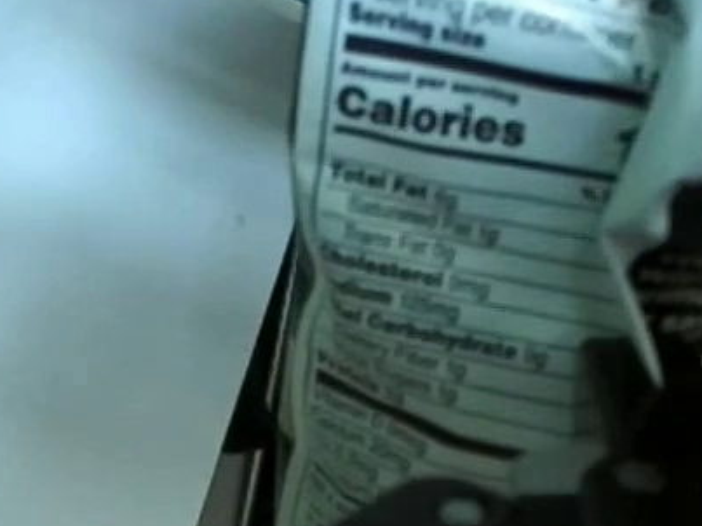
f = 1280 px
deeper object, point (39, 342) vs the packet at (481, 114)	Point (39, 342)
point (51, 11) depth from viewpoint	1053 mm
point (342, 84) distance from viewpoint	152 mm
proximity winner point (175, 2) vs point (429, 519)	Point (429, 519)
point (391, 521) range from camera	117 mm
